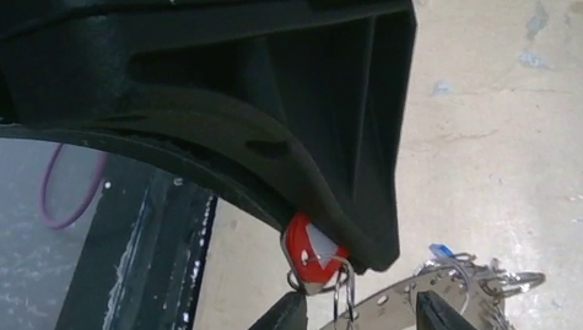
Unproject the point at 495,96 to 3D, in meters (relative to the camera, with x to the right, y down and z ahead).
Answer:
(0.150, -0.051, 0.377)

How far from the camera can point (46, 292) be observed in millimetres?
440

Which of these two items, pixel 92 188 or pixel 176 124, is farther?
pixel 92 188

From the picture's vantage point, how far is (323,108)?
13.1cm

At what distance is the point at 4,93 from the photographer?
0.09 meters

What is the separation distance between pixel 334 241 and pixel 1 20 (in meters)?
0.10

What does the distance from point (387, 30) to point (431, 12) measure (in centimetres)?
34.0

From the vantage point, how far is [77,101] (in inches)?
2.90

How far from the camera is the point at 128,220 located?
0.45 metres

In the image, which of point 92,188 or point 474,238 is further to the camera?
point 92,188

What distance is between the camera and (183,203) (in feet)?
1.45

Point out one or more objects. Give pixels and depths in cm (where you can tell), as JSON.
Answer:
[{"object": "red tag", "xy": [308, 245], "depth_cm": 13.9}, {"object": "band", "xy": [410, 290]}]

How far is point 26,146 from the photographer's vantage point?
22.33 inches

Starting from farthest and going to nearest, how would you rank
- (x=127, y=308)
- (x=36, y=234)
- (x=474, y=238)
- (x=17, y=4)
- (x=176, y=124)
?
1. (x=36, y=234)
2. (x=127, y=308)
3. (x=474, y=238)
4. (x=176, y=124)
5. (x=17, y=4)

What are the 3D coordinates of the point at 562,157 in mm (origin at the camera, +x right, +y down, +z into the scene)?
(177, -5, 327)

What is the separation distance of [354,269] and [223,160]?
0.06m

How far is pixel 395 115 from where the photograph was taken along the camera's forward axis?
0.15 m

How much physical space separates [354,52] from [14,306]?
416mm
